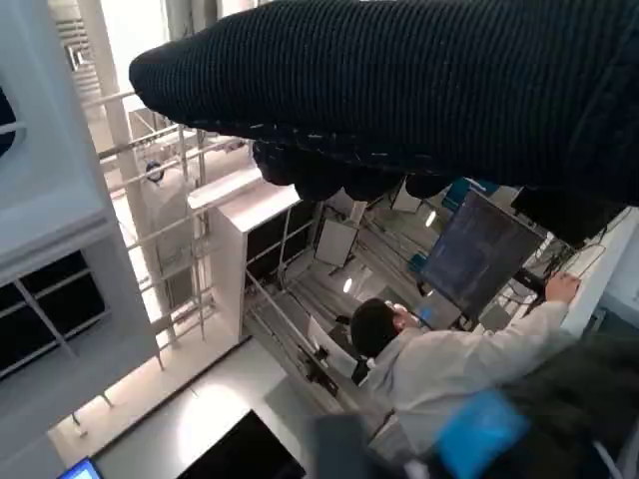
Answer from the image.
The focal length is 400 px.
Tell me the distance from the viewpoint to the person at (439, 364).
108.6 centimetres.

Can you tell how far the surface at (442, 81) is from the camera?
5.9 centimetres.

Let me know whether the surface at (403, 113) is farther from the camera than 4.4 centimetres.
Yes.

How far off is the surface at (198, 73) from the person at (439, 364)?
113.4 centimetres.

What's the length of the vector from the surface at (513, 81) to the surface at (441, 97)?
1.0 centimetres.

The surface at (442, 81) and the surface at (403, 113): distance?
0.7 centimetres.

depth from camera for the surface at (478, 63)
5.6 centimetres.

